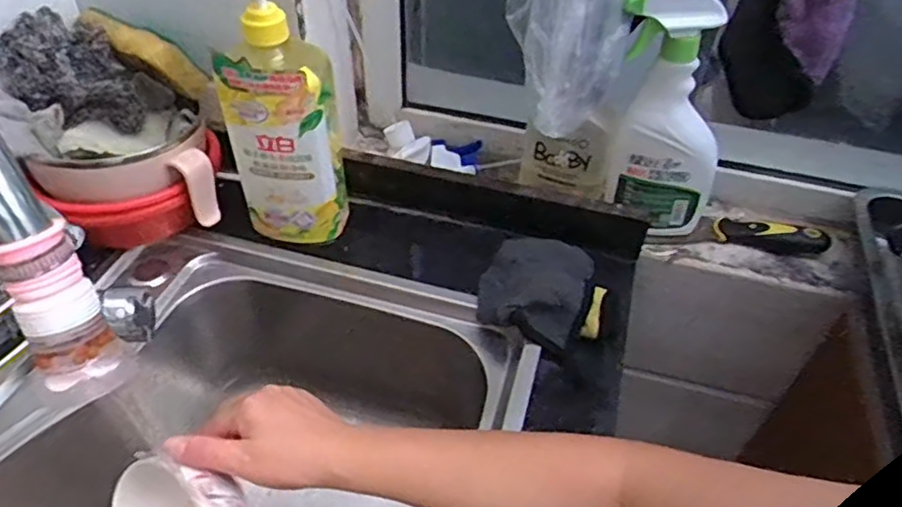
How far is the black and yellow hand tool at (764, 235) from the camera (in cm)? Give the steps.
Edges: (712, 230), (831, 245)
Physical span across the view ≈ 12.5 cm
Span in the image = √((831 - 712)² + (245 - 230)²) = 120 px
Focal length ≈ 640 px
Depth = focal length × physical span / span in the image = 640 × 12.5 / 120 = 66.7 cm
